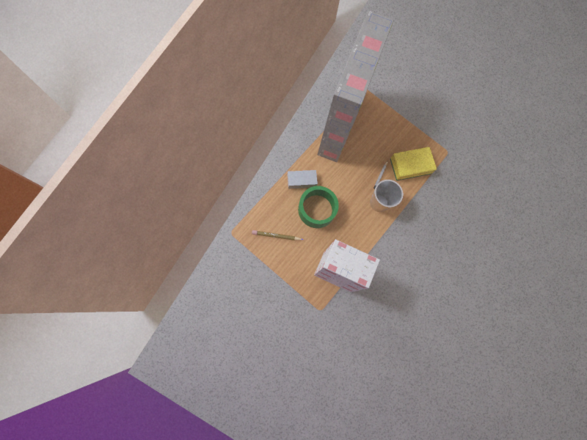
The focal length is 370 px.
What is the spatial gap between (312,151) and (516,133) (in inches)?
22.16

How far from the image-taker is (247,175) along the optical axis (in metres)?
1.815

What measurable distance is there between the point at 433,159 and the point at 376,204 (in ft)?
0.671

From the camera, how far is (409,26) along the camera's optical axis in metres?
1.065

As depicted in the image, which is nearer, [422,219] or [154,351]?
[154,351]

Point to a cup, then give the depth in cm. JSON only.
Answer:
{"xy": [386, 196], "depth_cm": 92.3}

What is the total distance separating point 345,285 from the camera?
805 mm

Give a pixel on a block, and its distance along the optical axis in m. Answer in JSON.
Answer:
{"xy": [301, 179], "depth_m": 0.909}

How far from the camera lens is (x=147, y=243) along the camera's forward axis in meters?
1.287

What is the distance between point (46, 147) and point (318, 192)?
1.578 metres

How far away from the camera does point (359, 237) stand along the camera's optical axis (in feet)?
2.976

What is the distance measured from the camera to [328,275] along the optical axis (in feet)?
2.553

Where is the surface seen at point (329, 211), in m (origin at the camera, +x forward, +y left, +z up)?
(0.919, -0.091, 0.021)

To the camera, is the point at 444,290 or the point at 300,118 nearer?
the point at 444,290

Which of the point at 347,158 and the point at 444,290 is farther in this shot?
the point at 347,158

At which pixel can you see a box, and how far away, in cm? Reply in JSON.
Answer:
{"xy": [354, 84], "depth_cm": 69.0}

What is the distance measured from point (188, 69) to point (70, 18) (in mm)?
1542

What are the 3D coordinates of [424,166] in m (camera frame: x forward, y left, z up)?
(0.924, -0.329, 0.136)

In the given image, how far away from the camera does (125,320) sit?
1.627 metres

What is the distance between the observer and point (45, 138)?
176.6 cm
